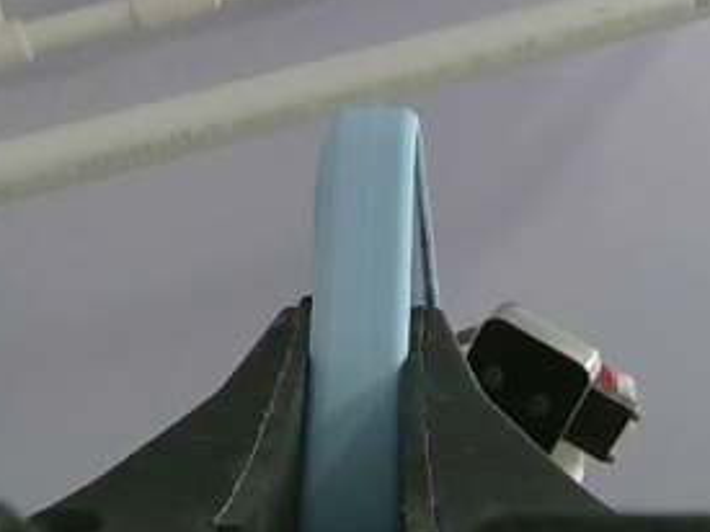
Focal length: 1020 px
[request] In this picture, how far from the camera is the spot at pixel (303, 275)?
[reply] Approx. 83.7 cm.
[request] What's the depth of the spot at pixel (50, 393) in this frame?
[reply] Approx. 82.6 cm.
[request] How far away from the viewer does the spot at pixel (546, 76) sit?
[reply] Approx. 85.2 cm.
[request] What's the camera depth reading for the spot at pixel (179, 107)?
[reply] Approx. 41.1 cm.
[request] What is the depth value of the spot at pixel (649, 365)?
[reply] Approx. 83.7 cm.
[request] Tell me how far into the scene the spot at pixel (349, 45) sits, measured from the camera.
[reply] Approx. 84.8 cm.
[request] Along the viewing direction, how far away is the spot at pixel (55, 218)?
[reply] Approx. 83.5 cm.
